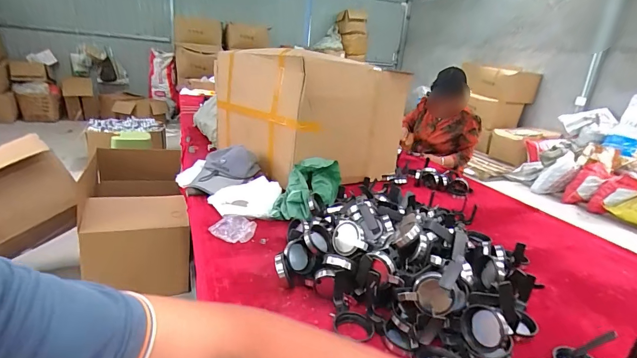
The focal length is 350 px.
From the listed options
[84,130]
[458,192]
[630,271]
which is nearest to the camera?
[630,271]

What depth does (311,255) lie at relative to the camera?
0.698m

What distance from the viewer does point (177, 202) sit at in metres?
1.524

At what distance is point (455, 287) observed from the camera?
23.66 inches

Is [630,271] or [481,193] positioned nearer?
[630,271]

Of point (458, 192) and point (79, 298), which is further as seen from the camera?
point (458, 192)

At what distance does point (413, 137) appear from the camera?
192.7 centimetres

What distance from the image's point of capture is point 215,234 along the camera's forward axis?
829mm

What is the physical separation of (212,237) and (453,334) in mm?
543

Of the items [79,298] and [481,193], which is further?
[481,193]

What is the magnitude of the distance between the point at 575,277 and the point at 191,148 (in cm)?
138.0

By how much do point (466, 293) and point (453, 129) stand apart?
1613 millimetres

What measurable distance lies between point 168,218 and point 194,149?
313 mm

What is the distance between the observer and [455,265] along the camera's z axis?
1.922 ft

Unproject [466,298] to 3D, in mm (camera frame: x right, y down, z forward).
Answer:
(246, 199, 591)

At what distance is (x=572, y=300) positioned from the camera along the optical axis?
749 millimetres

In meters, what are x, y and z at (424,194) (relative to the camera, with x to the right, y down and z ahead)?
(0.389, 0.058, 1.304)

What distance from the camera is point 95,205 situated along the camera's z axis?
1490 millimetres

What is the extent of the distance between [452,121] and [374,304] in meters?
1.659

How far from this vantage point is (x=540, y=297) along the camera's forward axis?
75.0cm

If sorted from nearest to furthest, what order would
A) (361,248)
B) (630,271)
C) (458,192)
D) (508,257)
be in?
(361,248)
(508,257)
(630,271)
(458,192)

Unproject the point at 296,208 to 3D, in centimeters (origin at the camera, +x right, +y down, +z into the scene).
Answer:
(-5.9, 7.8, 92.0)

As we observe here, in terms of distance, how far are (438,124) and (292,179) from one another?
135.4 centimetres
